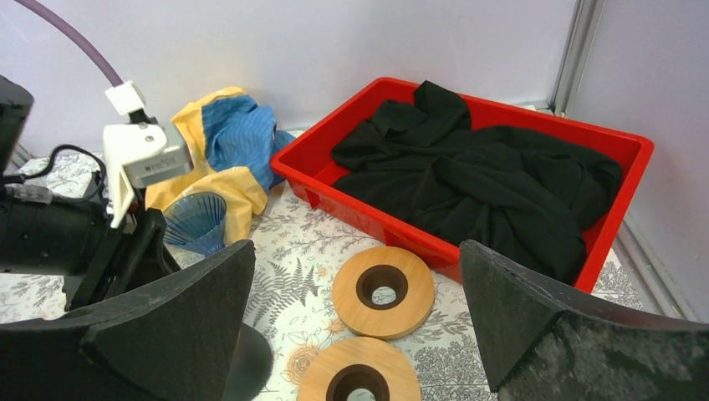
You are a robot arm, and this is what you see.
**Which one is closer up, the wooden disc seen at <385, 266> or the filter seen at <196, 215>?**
wooden disc

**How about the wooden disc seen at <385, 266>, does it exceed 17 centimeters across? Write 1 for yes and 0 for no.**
0

